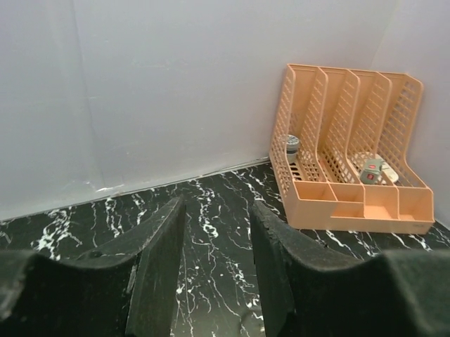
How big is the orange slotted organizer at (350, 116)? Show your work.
Physical size ≈ 35.4 cm
Edge pixels: (271, 145), (406, 151)
Size in pixels = sqrt((406 - 271)^2 + (151 - 145)^2) = 135 px
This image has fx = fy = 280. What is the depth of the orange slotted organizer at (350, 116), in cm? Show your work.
Distance = focal length * physical size / size in pixels = 280 * 35.4 / 135 = 73.4 cm
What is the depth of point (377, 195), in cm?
63.8
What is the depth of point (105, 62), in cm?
53.2
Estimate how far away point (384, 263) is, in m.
0.033
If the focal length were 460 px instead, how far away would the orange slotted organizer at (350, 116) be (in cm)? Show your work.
Distance = focal length * physical size / size in pixels = 460 * 35.4 / 135 = 120.6 cm
